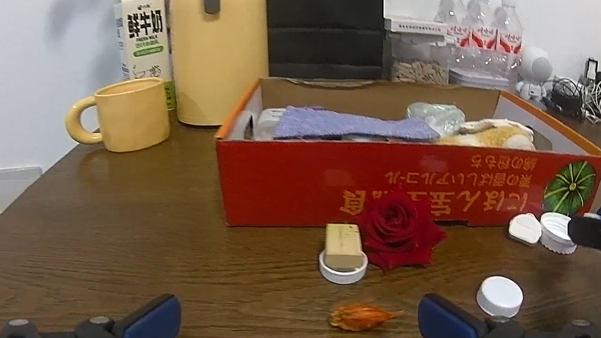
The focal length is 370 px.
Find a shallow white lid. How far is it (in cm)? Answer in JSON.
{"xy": [341, 275], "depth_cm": 22.3}
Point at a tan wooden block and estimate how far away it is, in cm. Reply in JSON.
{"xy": [342, 246], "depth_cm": 22.7}
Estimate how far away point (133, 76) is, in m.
0.531
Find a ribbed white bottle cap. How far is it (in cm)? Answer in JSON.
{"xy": [555, 233], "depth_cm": 24.1}
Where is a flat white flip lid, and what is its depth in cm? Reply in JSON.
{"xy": [525, 230], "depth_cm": 25.4}
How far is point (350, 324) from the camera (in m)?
0.191
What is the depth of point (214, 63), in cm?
45.3
